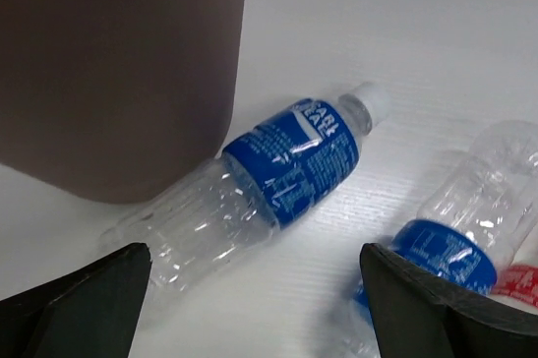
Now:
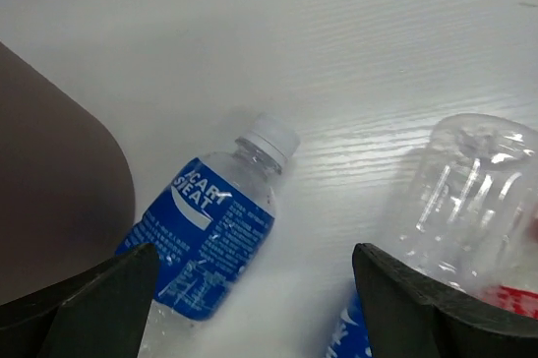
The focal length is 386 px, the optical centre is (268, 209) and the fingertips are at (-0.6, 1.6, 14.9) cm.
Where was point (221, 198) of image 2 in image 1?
[334, 126]
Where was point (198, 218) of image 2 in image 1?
[313, 135]
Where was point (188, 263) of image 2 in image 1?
[295, 167]
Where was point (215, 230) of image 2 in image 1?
[324, 149]
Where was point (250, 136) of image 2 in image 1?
[358, 95]
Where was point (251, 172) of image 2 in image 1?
[353, 121]
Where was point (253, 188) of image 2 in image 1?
[353, 132]
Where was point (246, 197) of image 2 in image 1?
[351, 134]
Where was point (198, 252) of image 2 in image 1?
[306, 161]
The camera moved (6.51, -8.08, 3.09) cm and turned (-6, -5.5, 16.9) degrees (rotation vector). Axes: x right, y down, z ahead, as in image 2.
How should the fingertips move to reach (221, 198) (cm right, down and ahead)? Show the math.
Same point in image 1: (334, 126)
Lens distortion: small
With the camera's turn undone = (334, 126) rotated by (6, 5.5, -16.9) degrees = (340, 59)
Disparity in y = 59 − 198 = -139 px
Pixels from centre = 59 − 209 = -150 px
Depth = (focal length × move down − pixels from centre × move ahead) ÷ disparity = (386 × (-8.08) − (-150) × 3.09) ÷ (-139) = (-3118.88 − (-463.5)) ÷ (-139) = -2655.38 ÷ (-139) = 19.1 cm
Right of the camera = (x − centre x) × depth ÷ focal length = (221 − 268) × 19.1 ÷ 386 = -2.3 cm
Down from the camera = (y − centre y) × depth ÷ focal length = (198 − 209) × 19.1 ÷ 386 = -0.5 cm
From the fingertips = (right, down, depth) − fingertips = (-2.3, -0.5, 19.1) − (-0.6, 1.6, 14.9) = (-1.7, -2.1, 4.2) cm
Between the fingers? no
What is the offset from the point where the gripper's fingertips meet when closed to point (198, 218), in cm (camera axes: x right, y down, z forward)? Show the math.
Same point in image 1: (313, 135)
Lens distortion: small
With the camera's turn undone = (313, 135) rotated by (6, 5.5, -16.9) degrees = (322, 75)
Disparity in y = 75 − 218 = -143 px
Pixels from centre = 75 − 209 = -134 px
Depth = (focal length × move down − pixels from centre × move ahead) ÷ disparity = (386 × (-8.08) − (-134) × 3.09) ÷ (-143) = (-3118.88 − (-414.06)) ÷ (-143) = -2704.82 ÷ (-143) = 18.9 cm
Right of the camera = (x − centre x) × depth ÷ focal length = (198 − 268) × 18.9 ÷ 386 = -3.4 cm
Down from the camera = (y − centre y) × depth ÷ focal length = (218 − 209) × 18.9 ÷ 386 = 0.4 cm
From the fingertips = (right, down, depth) − fingertips = (-3.4, 0.4, 18.9) − (-0.6, 1.6, 14.9) = (-2.8, -1.2, 4.0) cm
Between the fingers? no
